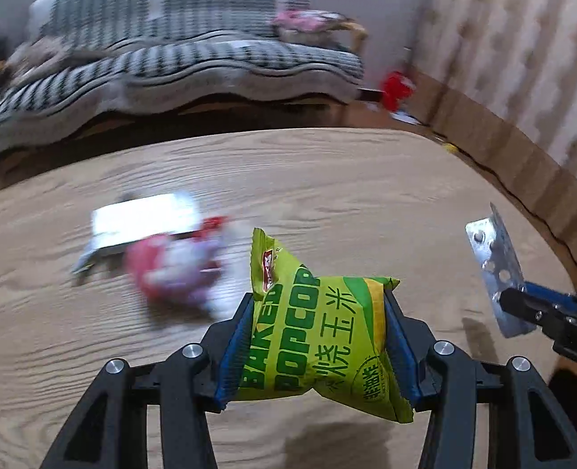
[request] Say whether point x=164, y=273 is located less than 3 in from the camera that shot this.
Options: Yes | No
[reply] No
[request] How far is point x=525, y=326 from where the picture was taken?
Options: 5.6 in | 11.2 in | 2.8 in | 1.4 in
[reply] 5.6 in
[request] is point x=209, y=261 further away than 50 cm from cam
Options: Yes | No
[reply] No
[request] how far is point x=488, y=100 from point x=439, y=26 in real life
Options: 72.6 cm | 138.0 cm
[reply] 72.6 cm
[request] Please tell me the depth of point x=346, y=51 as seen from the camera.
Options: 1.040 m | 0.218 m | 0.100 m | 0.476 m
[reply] 1.040 m
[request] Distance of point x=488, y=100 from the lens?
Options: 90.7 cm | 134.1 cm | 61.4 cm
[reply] 134.1 cm
